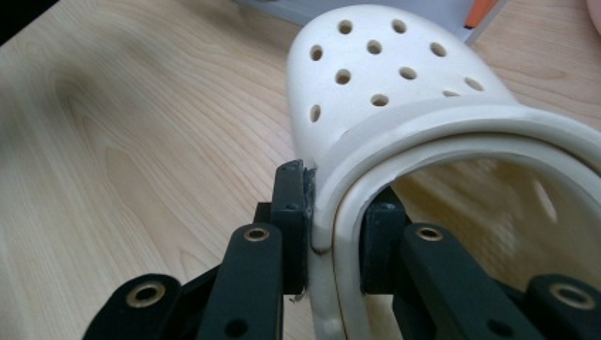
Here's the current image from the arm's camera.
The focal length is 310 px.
The distance from the camera to the point at (124, 97) comes out to 28.1 cm.
Comparing how far the point at (218, 30) and the point at (199, 143) are from the camera, the nearer is the point at (199, 143).
Of the pair the point at (540, 145) and the point at (533, 234), the one farther out is the point at (533, 234).
The 3D distance between the point at (199, 143) and the point at (133, 116) comes to 8.2 cm.
Relative to the camera, the point at (495, 218) sits at a depth of 14.8 cm.
The point at (133, 116) is at a depth of 26.4 cm.
